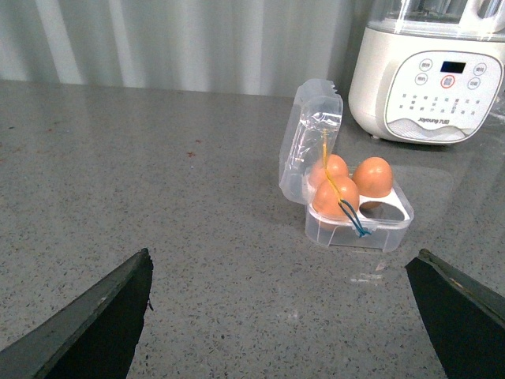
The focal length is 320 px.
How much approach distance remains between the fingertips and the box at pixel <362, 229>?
approximately 144 mm
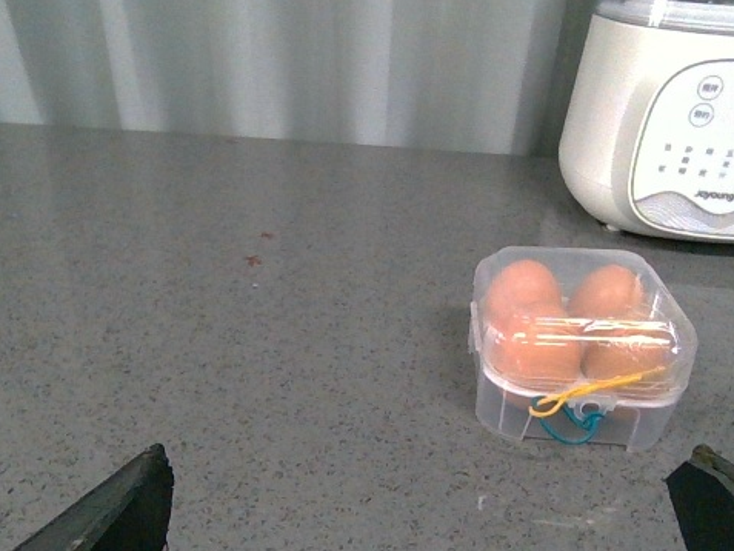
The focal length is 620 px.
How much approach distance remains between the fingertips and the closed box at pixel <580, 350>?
approximately 166 mm
